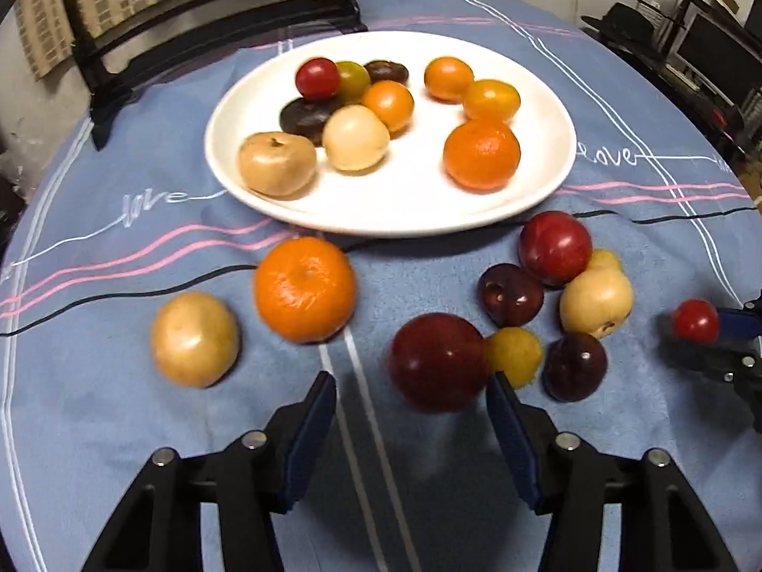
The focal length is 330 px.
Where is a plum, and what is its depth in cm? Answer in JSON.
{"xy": [437, 363], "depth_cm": 11.5}
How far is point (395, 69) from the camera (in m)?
0.217
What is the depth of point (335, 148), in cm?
16.6
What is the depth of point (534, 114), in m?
0.213
